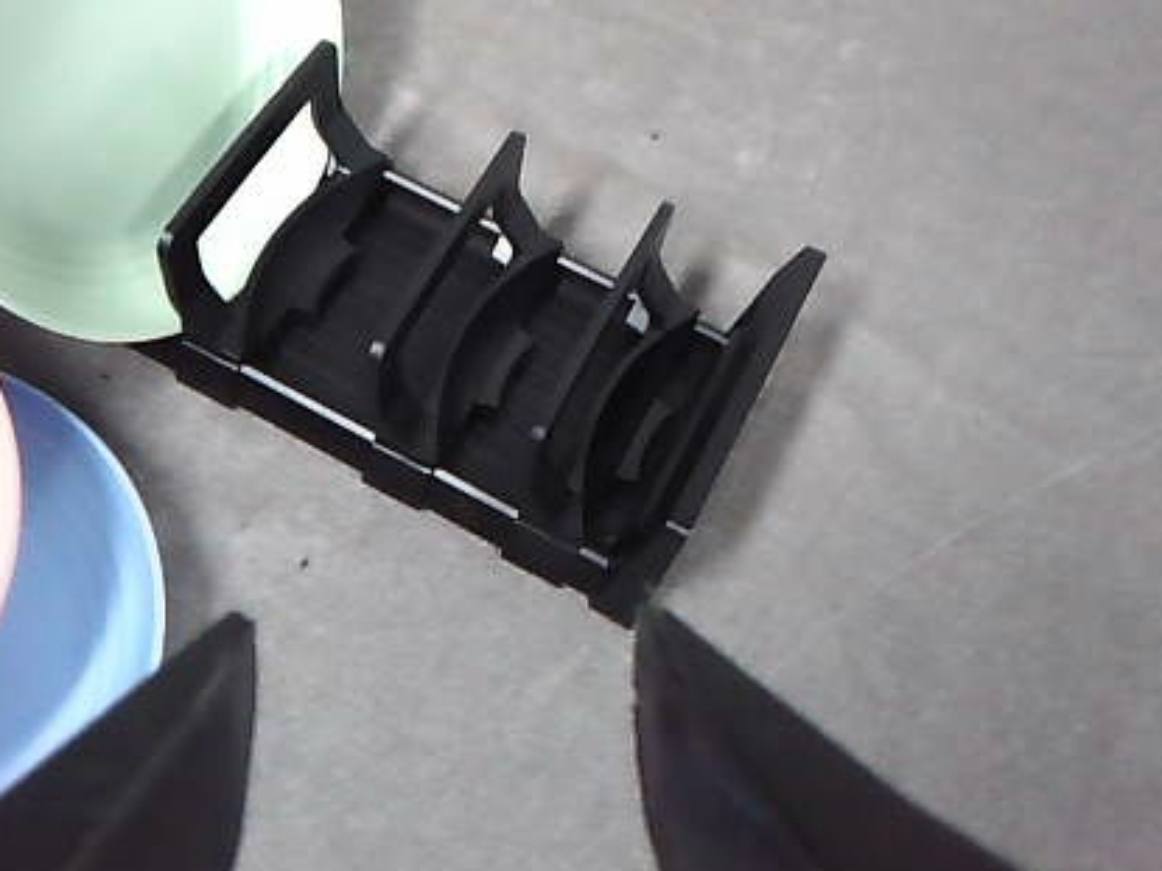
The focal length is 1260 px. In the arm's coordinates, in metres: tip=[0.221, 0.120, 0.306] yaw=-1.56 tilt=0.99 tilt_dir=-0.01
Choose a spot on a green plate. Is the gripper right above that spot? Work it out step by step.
Green plate: at (71, 1)
Where the gripper would land: below the picture
Error right in the picture ≈ -0.119 m
Error up in the picture ≈ 0.289 m
Picture right, in the arm's axes = (cos(yaw), sin(yaw)) = (cos(-1.56), sin(-1.56)) = (0.011, -1.000)
Picture up, in the arm's axes = (-sin(yaw), cos(yaw)) = (1.000, 0.011)
Move = error right × picture right + error up × picture up = -0.119 × (0.011, -1.000) + 0.289 × (1.000, 0.011) = (0.288, 0.122) m
New position = tip + move = (0.221, 0.120) + (0.288, 0.122) = (0.509, 0.242) m
Distance to move = √(0.288² + 0.122²) = 0.313 m
Lined up (within 0.02 m)? 0.313 ≥ 0.02, so no
